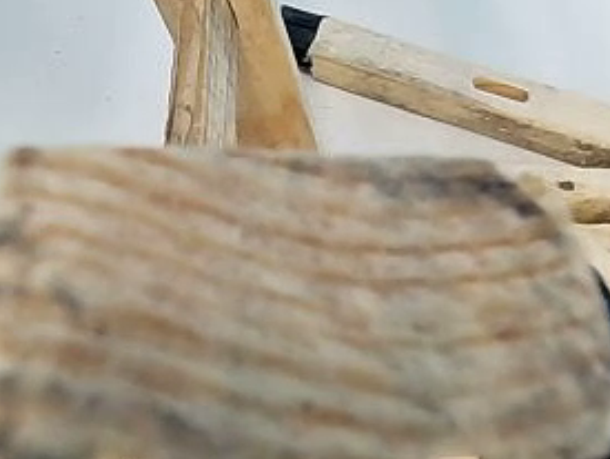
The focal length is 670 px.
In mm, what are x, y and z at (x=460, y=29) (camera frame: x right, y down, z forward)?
(96, -124, 417)

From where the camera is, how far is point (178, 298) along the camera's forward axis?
2.35 inches

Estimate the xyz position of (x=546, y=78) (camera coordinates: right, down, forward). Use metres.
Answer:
(0.143, -0.090, 0.401)

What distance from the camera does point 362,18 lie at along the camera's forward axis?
1.358ft

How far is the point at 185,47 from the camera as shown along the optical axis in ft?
0.515

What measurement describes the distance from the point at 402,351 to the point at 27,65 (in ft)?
1.180

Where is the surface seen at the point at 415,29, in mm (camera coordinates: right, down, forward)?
(68, -123, 413)

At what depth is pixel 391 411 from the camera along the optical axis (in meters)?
0.058

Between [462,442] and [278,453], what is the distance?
1.6cm

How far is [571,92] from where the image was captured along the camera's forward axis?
1.216 ft

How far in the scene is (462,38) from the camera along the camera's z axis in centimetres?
41.3

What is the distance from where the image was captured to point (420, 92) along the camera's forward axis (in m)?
0.365

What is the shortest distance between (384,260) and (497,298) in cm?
1.1

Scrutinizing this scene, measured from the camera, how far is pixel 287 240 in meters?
0.062

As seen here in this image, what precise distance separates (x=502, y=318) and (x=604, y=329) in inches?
0.40

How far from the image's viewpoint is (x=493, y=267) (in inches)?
2.48

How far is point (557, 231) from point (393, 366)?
2.1cm
